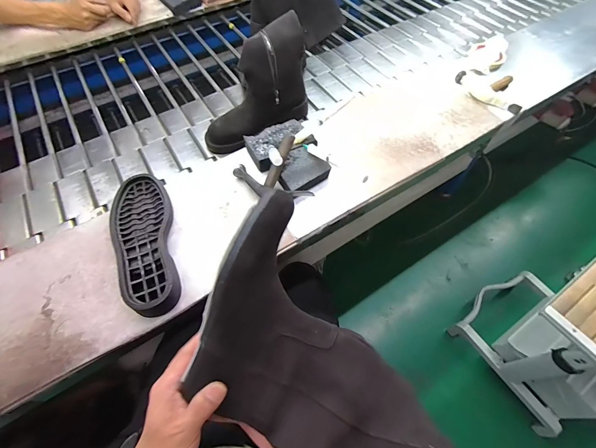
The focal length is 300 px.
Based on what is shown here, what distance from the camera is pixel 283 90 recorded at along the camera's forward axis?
693 millimetres

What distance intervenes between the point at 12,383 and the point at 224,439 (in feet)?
1.01

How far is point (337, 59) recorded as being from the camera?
36.81 inches

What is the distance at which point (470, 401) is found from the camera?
1091 mm

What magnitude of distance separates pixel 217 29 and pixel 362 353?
3.810 feet

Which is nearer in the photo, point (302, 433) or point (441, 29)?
point (302, 433)

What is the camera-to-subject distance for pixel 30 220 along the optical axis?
63.1 centimetres

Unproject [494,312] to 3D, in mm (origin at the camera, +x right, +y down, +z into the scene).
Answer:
(785, 353, 1206)

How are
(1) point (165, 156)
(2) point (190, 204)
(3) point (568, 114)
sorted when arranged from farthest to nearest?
1. (3) point (568, 114)
2. (1) point (165, 156)
3. (2) point (190, 204)

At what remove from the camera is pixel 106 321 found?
468 mm

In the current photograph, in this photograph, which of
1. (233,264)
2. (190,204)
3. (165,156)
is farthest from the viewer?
(165,156)

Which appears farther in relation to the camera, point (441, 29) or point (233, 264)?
point (441, 29)

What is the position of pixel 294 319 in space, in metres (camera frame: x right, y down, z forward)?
(-0.004, 0.108, 0.342)

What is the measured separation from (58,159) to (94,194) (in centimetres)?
18.3

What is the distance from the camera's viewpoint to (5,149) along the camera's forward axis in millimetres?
1005

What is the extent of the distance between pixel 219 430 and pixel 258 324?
24.7cm

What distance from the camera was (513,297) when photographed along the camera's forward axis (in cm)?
118.0

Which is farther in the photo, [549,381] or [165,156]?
[549,381]

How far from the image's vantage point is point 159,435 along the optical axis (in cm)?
31.1

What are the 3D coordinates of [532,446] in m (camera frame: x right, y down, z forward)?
(0.783, 0.741, 1.009)

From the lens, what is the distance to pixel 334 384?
337 mm

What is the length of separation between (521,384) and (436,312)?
0.33 meters

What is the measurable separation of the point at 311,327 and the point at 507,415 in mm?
1139
